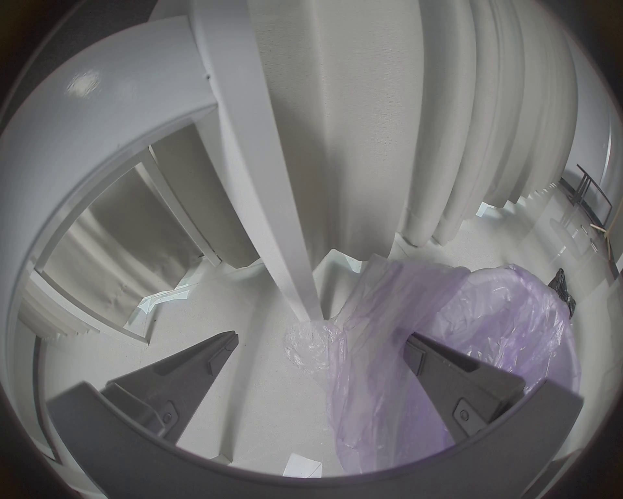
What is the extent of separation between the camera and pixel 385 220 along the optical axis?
11.80 inches

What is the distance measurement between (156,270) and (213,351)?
448 mm

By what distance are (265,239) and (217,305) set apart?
38.9 centimetres

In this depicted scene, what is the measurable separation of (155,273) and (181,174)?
11.20 inches

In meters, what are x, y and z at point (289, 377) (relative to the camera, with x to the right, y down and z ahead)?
(-0.038, 0.240, 0.268)

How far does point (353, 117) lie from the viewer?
19.3 cm

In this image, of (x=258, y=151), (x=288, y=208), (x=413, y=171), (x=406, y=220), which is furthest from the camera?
(x=406, y=220)

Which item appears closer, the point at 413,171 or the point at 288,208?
the point at 288,208

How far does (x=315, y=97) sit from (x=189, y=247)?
48.2 centimetres

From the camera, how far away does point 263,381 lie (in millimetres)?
267

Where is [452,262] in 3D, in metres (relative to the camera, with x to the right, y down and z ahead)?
(0.392, 0.036, 0.378)

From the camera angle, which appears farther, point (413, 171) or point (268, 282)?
point (268, 282)

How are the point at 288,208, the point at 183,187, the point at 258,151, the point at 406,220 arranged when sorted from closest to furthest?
the point at 258,151
the point at 288,208
the point at 183,187
the point at 406,220

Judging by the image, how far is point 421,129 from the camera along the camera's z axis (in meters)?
0.231

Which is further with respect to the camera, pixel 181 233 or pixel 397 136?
pixel 181 233

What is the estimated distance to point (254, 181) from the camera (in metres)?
0.068

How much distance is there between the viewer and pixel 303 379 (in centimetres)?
26.4

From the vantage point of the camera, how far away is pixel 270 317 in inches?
13.89

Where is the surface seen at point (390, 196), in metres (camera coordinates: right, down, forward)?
(0.134, -0.091, 0.260)

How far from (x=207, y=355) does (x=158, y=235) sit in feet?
1.444

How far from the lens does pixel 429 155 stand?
24.6cm

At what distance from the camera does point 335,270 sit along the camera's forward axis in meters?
0.419

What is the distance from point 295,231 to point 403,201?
24.7cm
